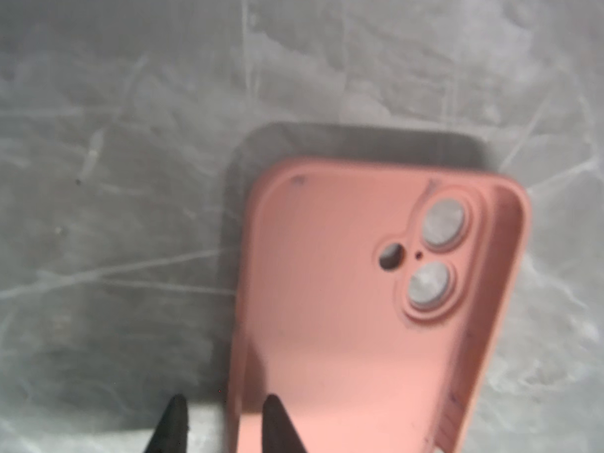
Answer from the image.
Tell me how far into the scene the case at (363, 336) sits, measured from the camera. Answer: approx. 4.1 in
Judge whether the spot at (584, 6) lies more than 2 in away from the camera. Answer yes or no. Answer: yes
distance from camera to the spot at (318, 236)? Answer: approx. 3.5 in
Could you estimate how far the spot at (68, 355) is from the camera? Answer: approx. 2.9 in
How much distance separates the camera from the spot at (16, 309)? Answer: approx. 2.5 in
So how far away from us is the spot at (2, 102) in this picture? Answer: approx. 2.1 in
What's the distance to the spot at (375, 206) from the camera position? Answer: approx. 3.7 in
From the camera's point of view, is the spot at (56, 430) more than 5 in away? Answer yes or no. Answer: no
